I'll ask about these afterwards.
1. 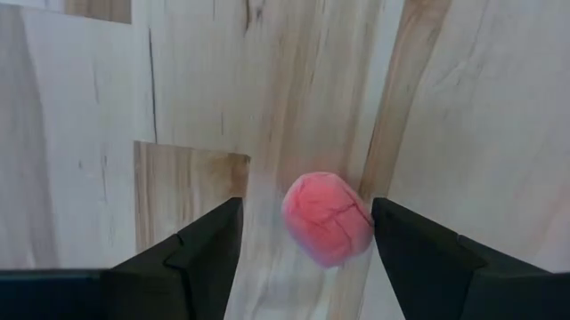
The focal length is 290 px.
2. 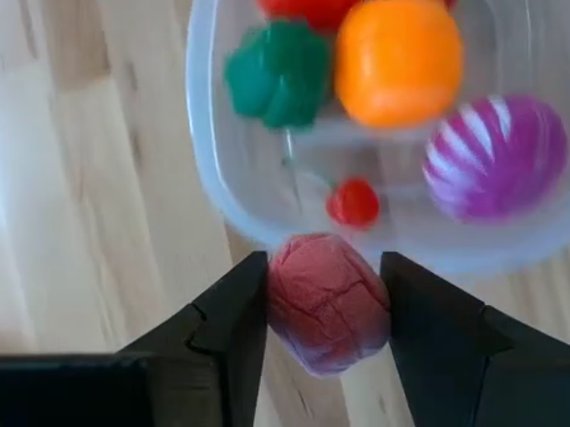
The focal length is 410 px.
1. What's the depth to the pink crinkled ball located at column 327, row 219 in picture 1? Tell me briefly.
It's roughly 9.4 cm from the lens.
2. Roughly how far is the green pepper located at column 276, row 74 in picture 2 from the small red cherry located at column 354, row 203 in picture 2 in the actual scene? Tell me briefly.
Around 7.4 cm, point to point.
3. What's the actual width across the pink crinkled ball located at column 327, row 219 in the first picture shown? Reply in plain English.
The pink crinkled ball located at column 327, row 219 in the first picture shown: about 2.7 cm.
